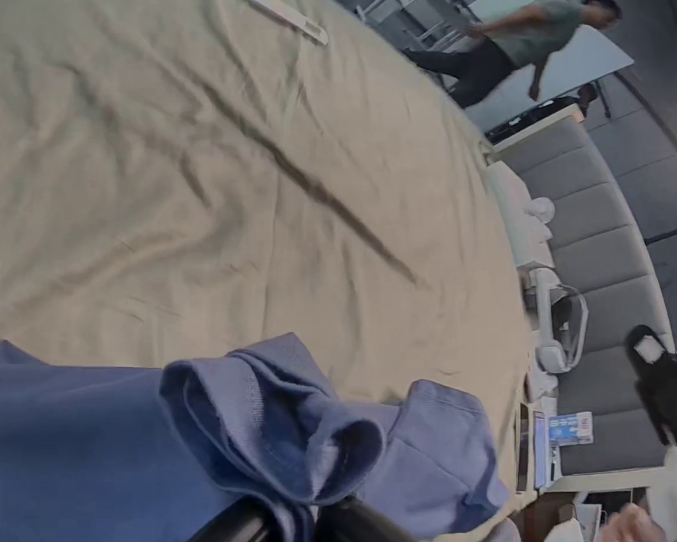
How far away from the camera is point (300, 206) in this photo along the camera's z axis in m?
0.295

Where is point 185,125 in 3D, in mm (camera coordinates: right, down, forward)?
(-121, -124, 240)

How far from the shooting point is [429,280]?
41.1 cm

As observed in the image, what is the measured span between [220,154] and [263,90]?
12.6cm

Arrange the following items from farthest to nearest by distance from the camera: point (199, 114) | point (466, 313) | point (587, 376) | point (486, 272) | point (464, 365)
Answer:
point (587, 376) > point (486, 272) > point (466, 313) > point (464, 365) > point (199, 114)

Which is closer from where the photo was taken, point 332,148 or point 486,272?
point 332,148

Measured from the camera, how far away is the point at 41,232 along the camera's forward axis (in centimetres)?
14.1

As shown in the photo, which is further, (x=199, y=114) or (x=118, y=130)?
(x=199, y=114)

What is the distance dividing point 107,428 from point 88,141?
189 mm

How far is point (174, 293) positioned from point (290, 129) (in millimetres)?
222

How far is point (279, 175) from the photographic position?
291 millimetres

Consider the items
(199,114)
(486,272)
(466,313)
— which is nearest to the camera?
(199,114)

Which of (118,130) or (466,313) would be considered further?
(466,313)

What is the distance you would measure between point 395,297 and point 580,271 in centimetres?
77.7

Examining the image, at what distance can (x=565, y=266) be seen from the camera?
837 millimetres

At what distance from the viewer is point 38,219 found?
141mm

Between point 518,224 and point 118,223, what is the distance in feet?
2.709

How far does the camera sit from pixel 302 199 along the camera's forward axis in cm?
30.0

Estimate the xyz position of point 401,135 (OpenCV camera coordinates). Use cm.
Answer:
(10.7, -23.4, 53.9)

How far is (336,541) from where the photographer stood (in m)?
0.063

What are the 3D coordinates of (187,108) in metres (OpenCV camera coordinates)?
(-0.125, -0.145, 0.249)

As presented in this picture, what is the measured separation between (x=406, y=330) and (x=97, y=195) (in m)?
0.300

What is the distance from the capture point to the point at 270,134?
1.006ft
